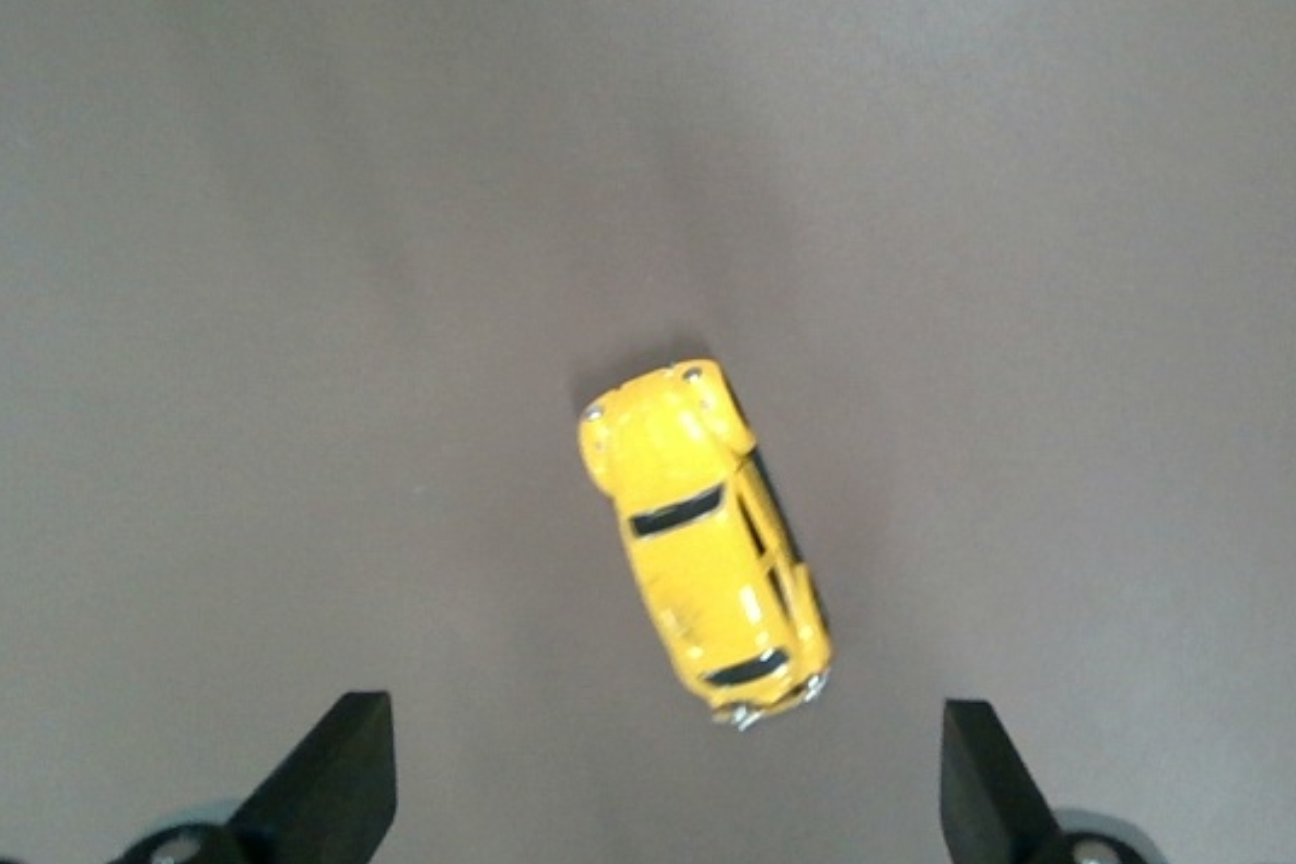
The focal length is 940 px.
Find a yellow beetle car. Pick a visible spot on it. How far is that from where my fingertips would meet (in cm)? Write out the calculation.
Where the fingertips would meet: at (675, 717), depth ~ 16.4 cm
Yellow beetle car: at (669, 445), depth ~ 26.7 cm
Forward = object depth - fingertip depth = 26.7 - 16.4 = 10.3 cm
Right of the fingertips ~ -0.8 cm
Down from the fingertips ~ -4.1 cm
Distance = sqrt(forward**2 + right**2 + down**2) = sqrt(10.3**2 + (-0.8)**2 + (-4.1)**2) = 11.1 cm
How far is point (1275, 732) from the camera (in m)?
0.282
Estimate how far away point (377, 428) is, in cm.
30.2
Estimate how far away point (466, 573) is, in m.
0.305
